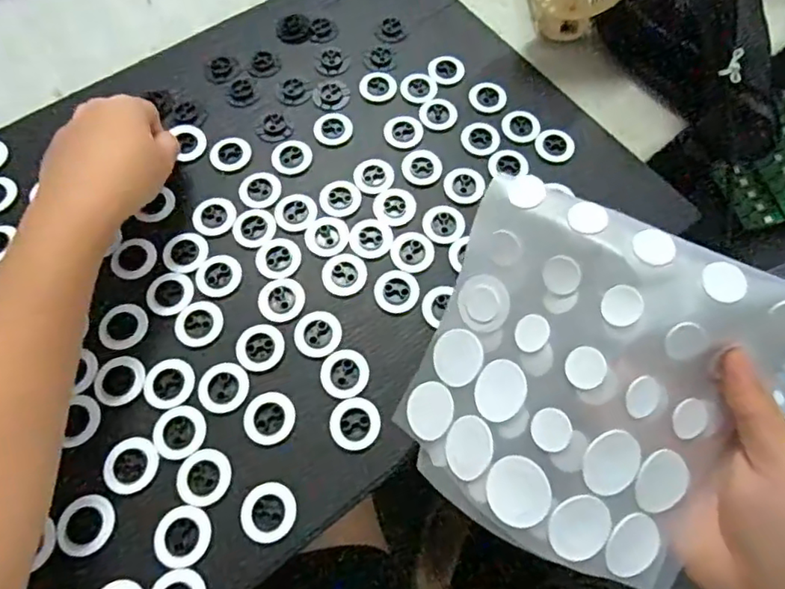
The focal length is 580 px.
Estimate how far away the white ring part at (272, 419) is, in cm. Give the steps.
Edge pixels: (269, 392), (269, 446)
True size ≈ 3.1 cm
Size in the image = 446 − 392 = 54 px
Distance = focal length × true size / size in the image = 580 × 3.1 / 54 = 33.3 cm
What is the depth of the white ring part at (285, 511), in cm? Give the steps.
Edge pixels: (267, 482), (267, 544)
True size ≈ 3.3 cm
Size in the image = 544 − 482 = 62 px
Distance = focal length × true size / size in the image = 580 × 3.3 / 62 = 30.9 cm
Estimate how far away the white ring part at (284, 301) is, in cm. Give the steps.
Edge pixels: (257, 301), (305, 301)
True size ≈ 3.0 cm
Size in the image = 305 − 257 = 48 px
Distance = focal length × true size / size in the image = 580 × 3.0 / 48 = 36.2 cm
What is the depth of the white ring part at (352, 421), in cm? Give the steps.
Edge pixels: (355, 397), (355, 451)
True size ≈ 3.1 cm
Size in the image = 451 − 397 = 54 px
Distance = focal length × true size / size in the image = 580 × 3.1 / 54 = 33.3 cm
